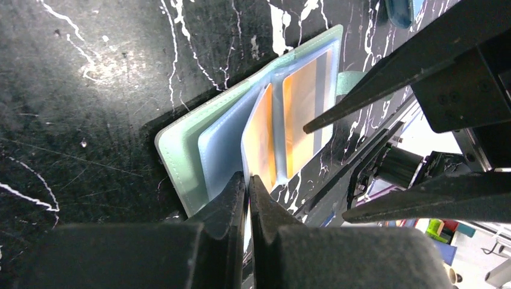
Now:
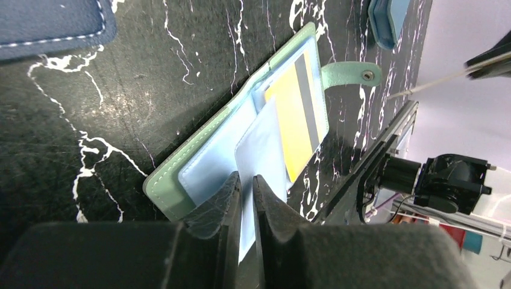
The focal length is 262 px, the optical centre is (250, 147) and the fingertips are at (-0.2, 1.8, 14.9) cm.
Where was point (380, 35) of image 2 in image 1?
[395, 10]
